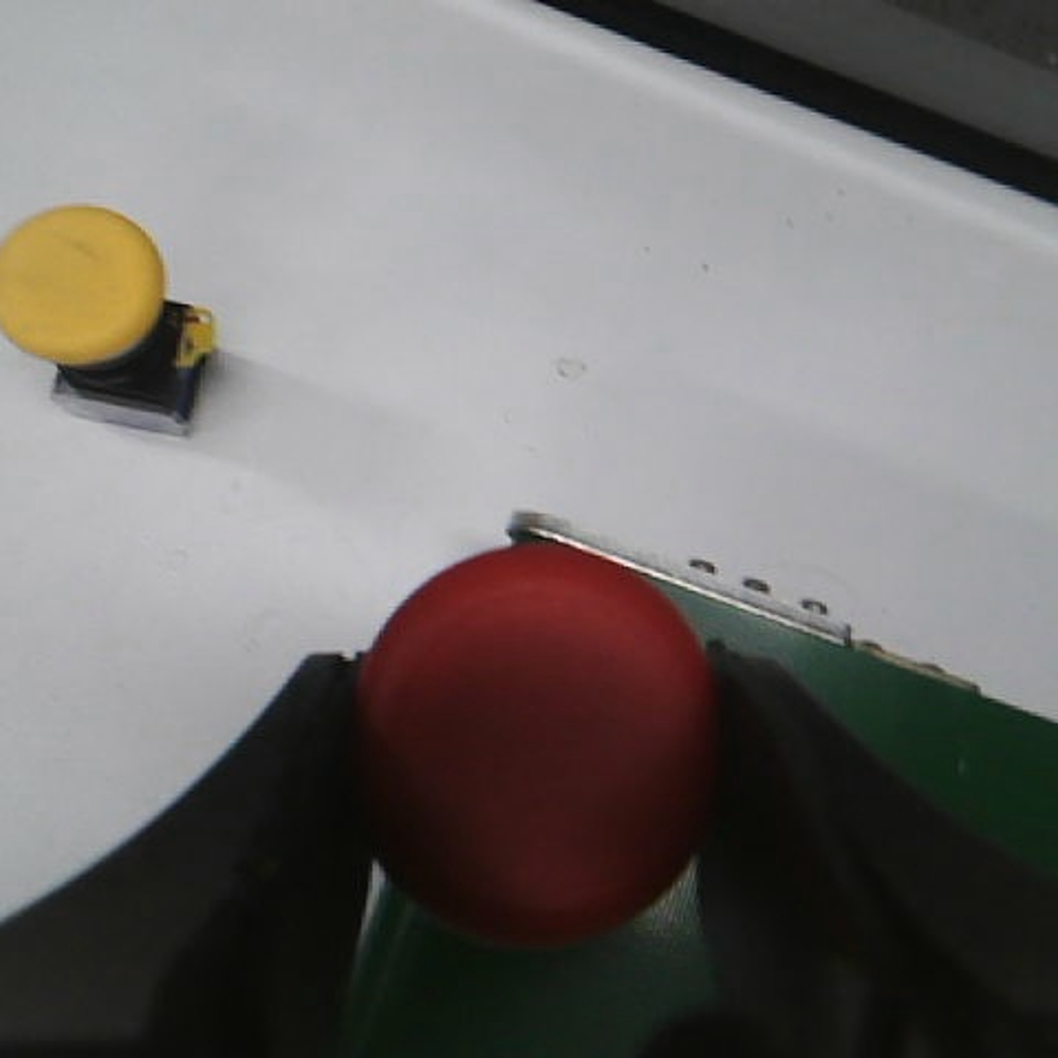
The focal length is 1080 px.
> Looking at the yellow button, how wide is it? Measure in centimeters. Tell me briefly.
Close to 3.7 cm.
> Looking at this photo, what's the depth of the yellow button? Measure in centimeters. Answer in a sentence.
I'd estimate 24.0 cm.
